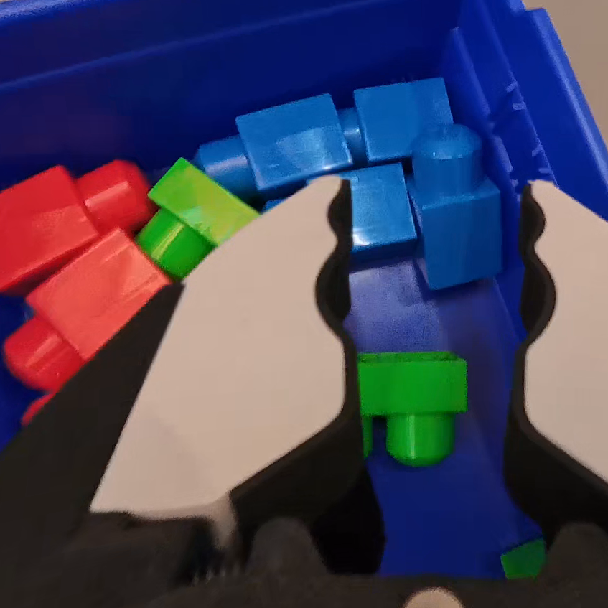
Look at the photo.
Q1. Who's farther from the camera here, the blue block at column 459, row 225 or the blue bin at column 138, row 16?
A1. The blue block

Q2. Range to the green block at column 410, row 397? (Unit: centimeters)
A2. 21.2 centimeters

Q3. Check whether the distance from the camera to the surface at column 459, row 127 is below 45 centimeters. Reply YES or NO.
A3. YES

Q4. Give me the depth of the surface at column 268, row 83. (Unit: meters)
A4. 0.215 meters

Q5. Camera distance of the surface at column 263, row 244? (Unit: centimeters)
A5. 10.6 centimeters

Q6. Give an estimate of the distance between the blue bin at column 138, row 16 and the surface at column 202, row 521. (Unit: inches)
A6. 5.9 inches

